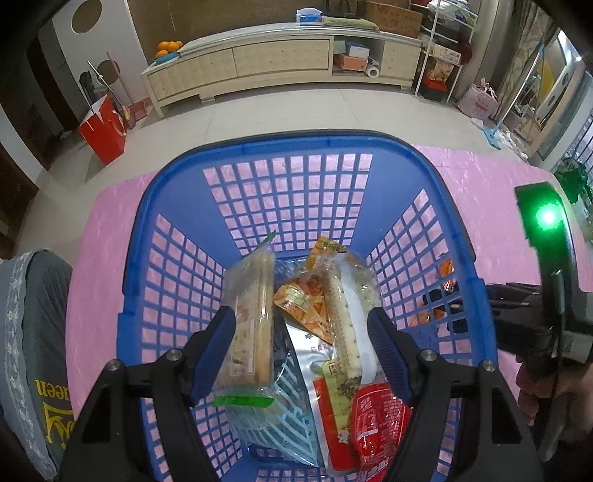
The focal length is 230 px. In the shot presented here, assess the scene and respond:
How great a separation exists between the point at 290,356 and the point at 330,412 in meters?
0.049

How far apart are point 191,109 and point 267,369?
1.497 m

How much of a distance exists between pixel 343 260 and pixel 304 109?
3.695 ft

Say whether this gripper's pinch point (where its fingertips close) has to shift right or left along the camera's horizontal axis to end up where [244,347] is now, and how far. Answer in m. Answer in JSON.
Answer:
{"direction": "left", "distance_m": 0.037}

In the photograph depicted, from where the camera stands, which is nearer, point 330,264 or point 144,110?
point 330,264

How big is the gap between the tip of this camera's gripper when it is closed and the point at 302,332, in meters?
0.030

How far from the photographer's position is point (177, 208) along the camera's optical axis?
0.426 feet

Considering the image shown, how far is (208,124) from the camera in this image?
3.334 feet

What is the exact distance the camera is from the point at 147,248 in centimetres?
10.2

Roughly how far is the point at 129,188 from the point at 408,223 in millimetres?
386

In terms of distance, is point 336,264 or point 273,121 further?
point 273,121

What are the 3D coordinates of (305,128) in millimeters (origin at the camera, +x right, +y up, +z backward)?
(27, 565, -964)

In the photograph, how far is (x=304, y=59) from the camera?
3.159ft

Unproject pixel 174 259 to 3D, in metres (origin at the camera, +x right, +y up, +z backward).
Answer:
(-0.079, -0.006, -0.128)

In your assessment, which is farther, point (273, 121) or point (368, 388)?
point (273, 121)

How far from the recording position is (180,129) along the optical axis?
1.018 metres

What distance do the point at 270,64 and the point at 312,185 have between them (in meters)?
1.300

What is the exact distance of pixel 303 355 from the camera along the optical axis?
14.1 cm

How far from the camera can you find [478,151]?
3.138 ft

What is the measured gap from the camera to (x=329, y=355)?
0.140m

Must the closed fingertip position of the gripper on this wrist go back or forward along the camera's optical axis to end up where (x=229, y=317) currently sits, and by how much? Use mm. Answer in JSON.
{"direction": "back", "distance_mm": 27}

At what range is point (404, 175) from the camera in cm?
13.2

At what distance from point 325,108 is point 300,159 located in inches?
45.10

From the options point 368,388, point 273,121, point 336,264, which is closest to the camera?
point 368,388

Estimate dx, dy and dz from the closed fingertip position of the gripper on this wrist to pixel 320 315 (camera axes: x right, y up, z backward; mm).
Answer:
(15, -13, -28)

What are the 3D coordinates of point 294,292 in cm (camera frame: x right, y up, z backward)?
(-0.4, -3.1, -16.2)

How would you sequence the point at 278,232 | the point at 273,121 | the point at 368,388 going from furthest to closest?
the point at 273,121, the point at 278,232, the point at 368,388
